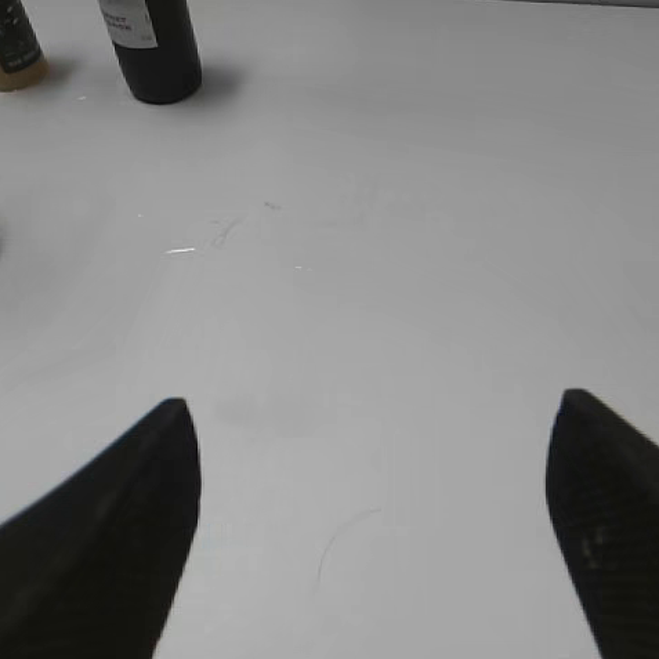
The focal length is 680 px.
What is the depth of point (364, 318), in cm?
39.5
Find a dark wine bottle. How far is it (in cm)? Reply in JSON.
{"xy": [149, 26], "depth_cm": 48.3}
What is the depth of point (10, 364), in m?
0.38
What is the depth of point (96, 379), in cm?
37.1
